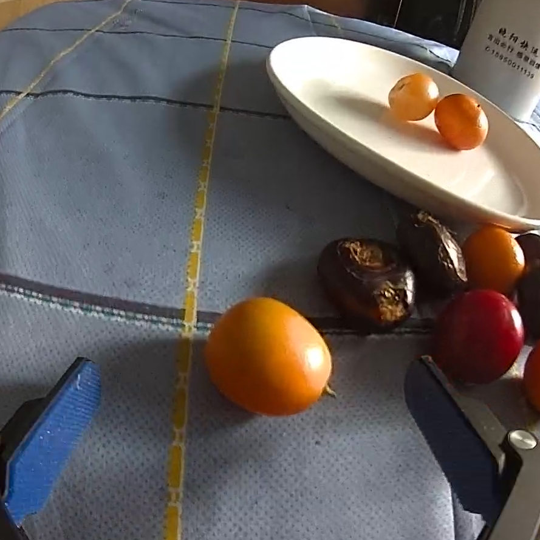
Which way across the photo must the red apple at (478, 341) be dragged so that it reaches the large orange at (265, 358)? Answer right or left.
left
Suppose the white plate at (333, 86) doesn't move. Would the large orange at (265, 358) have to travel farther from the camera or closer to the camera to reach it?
farther
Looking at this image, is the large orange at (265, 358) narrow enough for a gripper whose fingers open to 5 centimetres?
Yes.
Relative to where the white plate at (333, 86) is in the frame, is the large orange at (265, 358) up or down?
down
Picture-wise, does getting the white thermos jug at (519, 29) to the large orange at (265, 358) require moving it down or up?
down
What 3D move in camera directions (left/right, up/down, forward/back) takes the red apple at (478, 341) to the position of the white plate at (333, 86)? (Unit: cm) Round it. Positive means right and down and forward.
[-2, -18, 16]
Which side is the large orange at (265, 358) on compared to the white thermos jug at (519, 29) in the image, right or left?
left
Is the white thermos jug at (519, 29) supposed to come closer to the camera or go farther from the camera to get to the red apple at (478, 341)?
closer
